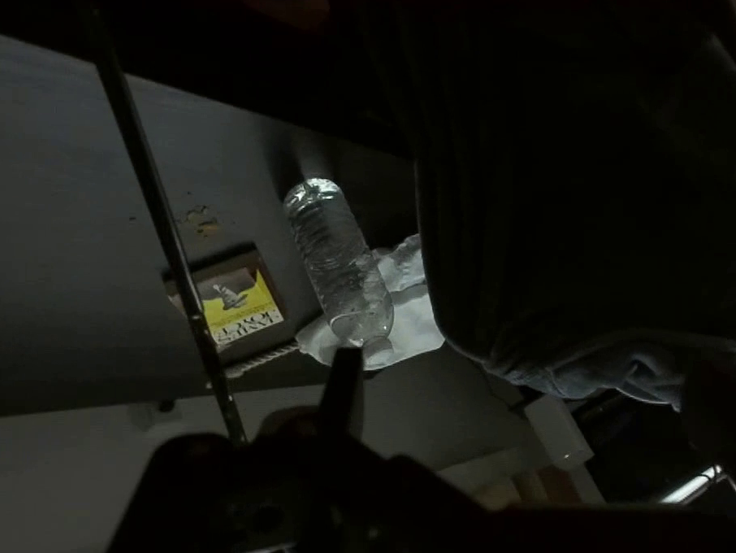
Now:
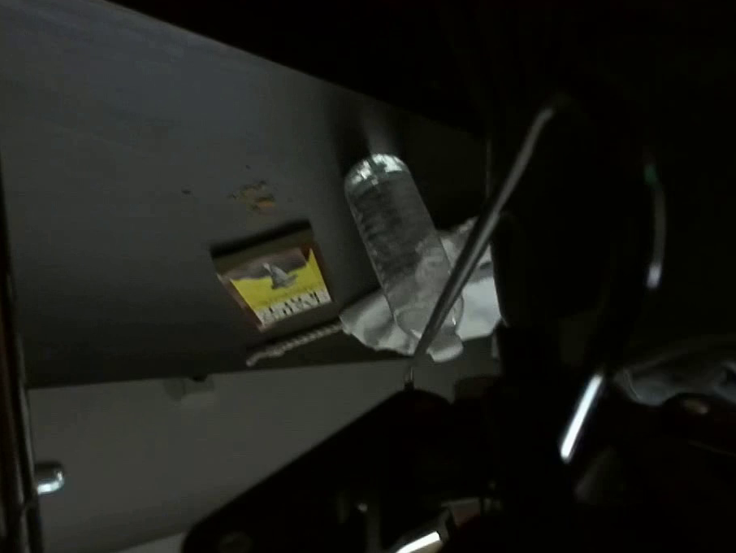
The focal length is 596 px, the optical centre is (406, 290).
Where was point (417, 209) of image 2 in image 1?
[350, 226]
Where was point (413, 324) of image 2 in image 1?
[348, 331]
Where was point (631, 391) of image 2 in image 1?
[555, 388]
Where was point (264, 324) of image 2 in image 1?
[220, 346]
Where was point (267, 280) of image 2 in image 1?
[218, 301]
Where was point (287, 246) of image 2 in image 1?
[234, 267]
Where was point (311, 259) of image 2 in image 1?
[259, 280]
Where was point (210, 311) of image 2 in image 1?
[166, 334]
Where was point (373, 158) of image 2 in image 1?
[307, 182]
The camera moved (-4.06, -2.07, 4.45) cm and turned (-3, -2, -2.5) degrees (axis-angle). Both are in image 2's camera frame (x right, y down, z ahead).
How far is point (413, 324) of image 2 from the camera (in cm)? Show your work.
Match in image 1: (348, 331)
Lens distortion: small
With the camera's turn undone = (348, 331) rotated by (3, 2, 2.5) degrees = (368, 298)
Parallax in x = 368 - 413 = -45 px
Pixels from centre = 368 - 406 = -38 px
Depth = (focal length · move right - pixels from centre · move ahead) / parallax = (596 · (-4.06) - (-38) · 4.45) / (-45) = (-2419.76 - (-169.1)) / (-45) = -2250.66 / (-45) = 50.0 cm
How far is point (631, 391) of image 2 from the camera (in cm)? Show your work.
Match in image 1: (555, 388)
Lens distortion: small
With the camera's turn undone = (555, 388) rotated by (3, 2, 2.5) degrees = (572, 364)
Parallax in x = 572 - 631 = -59 px
Pixels from centre = 572 - 406 = 166 px
Depth = (focal length · move right - pixels from centre · move ahead) / parallax = (596 · (-4.06) - 166 · 4.45) / (-59) = (-2419.76 - 738.7) / (-59) = -3158.46 / (-59) = 53.5 cm
